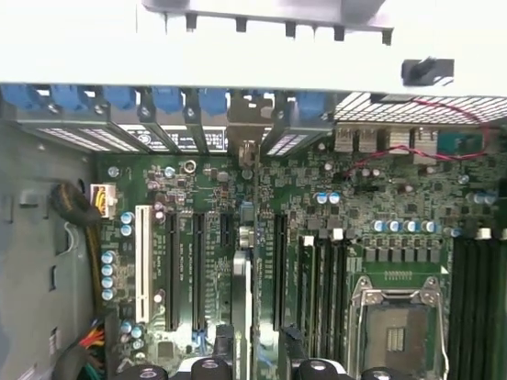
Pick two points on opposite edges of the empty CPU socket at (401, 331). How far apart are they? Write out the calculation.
Physical size ~ 7.6 cm
Endpoints: (349, 331), (442, 331)
Size in the image = 442 - 349 = 93 px
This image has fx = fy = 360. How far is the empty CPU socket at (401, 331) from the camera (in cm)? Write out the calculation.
Distance = focal length * physical size / size in the image = 360 * 7.6 / 93 = 29.4 cm
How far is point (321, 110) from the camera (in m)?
0.157
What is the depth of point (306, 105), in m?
0.152
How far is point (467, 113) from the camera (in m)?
0.165
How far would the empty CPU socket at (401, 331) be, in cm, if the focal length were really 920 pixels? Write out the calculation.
Distance = focal length * physical size / size in the image = 920 * 7.6 / 93 = 75.2 cm
